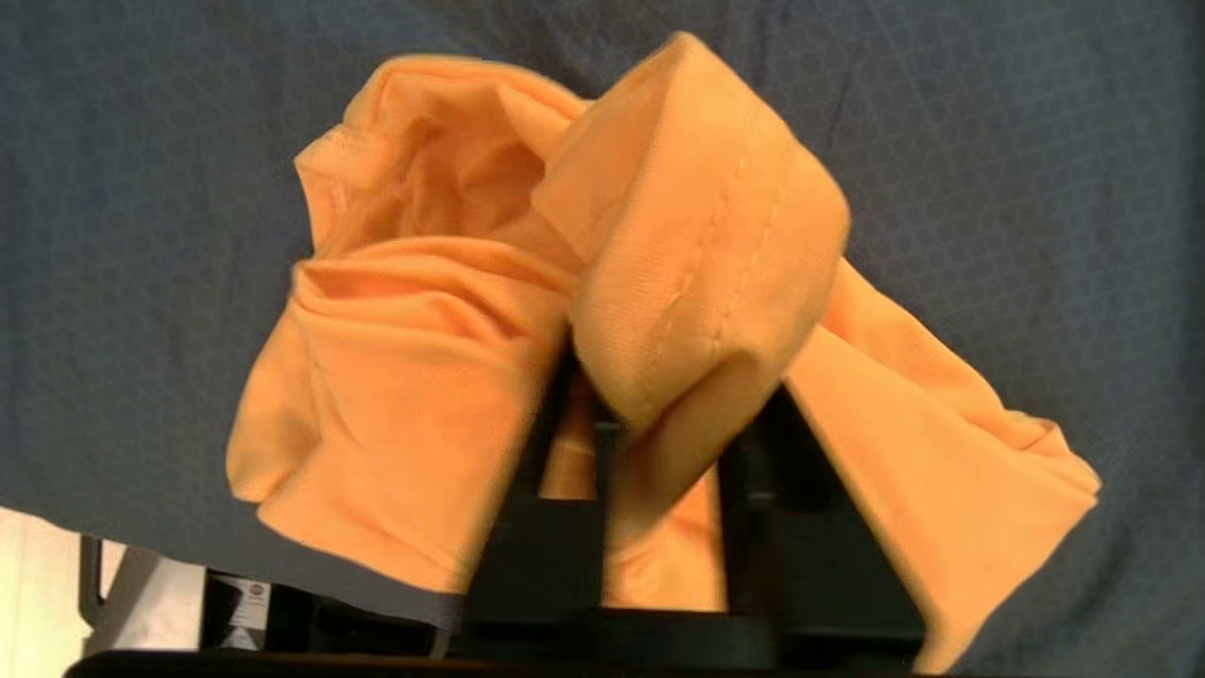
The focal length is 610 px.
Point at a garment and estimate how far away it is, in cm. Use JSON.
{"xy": [399, 394], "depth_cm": 14.9}
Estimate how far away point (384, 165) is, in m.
0.159
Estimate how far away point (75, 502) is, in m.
0.229
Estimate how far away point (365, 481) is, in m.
0.156
